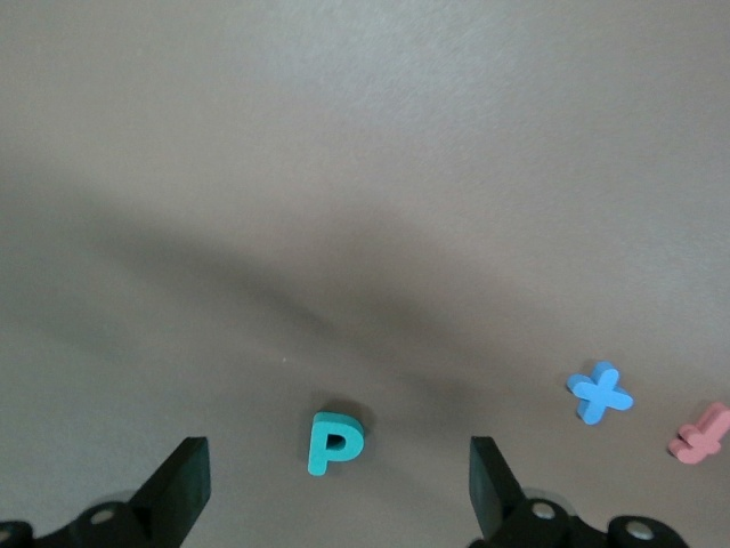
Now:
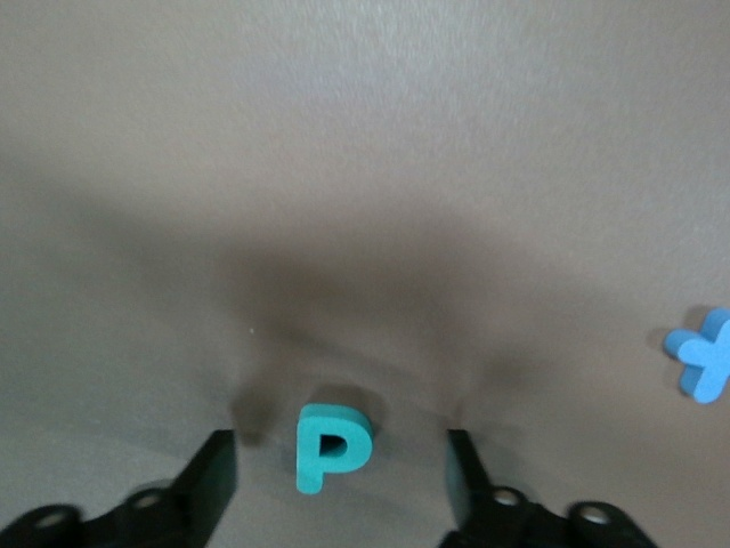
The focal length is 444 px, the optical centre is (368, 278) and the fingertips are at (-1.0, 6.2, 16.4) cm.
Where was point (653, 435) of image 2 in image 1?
[558, 444]
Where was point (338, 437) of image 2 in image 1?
[340, 436]
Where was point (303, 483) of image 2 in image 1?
[313, 467]
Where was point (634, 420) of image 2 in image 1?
[546, 433]
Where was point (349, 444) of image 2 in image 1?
[347, 442]
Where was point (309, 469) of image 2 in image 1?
[317, 458]
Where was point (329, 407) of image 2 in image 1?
[335, 415]
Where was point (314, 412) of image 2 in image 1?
[324, 418]
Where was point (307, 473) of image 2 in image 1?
[316, 460]
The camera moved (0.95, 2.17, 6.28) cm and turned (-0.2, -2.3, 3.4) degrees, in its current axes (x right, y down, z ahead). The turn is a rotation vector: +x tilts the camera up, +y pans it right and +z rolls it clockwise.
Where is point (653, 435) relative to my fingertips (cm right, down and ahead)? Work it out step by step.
Match in image 1: (558, 444)
Lens distortion: small
Without the rotation = (558, 444) rotated by (0.2, 2.3, -3.4) degrees = (589, 433)
Disparity in x = 589 - 653 = -64 px
Pixels from centre = 589 - 368 = 221 px
Depth = (focal length * move right - pixels from centre * move ahead) / disparity = (444 * 0.95 - 221 * 6.28) / (-64) = (421.8 - 1387.88) / (-64) = -966.08 / (-64) = 15.1 cm
Right of the camera = (x - centre x) * depth / focal length = (653 - 368) * 15.1 / 444 = 9.7 cm
Down from the camera = (y - centre y) * depth / focal length = (435 - 278) * 15.1 / 444 = 5.3 cm
From the fingertips = (right, down, depth) - fingertips = (9.7, 5.3, 15.1) - (-1.0, 6.2, 16.4) = (10.7, -0.9, -1.3) cm
Between the fingers? no
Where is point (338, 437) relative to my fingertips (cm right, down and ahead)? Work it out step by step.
Match in image 1: (340, 436)
Lens distortion: small
Without the rotation = (340, 436) rotated by (0.2, 2.3, -3.4) degrees = (367, 435)
Disparity in x = 367 - 338 = 29 px
Pixels from centre = 367 - 368 = -1 px
Depth = (focal length * move right - pixels from centre * move ahead) / disparity = (444 * 0.95 - (-1) * 6.28) / 29 = (421.8 - (-6.28)) / 29 = 428.08 / 29 = 14.8 cm
Right of the camera = (x - centre x) * depth / focal length = (338 - 368) * 14.8 / 444 = -1.0 cm
Down from the camera = (y - centre y) * depth / focal length = (437 - 278) * 14.8 / 444 = 5.3 cm
From the fingertips = (right, down, depth) - fingertips = (-1.0, 5.3, 14.8) - (-1.0, 6.2, 16.4) = (0.0, -0.9, -1.6) cm
Between the fingers? maybe
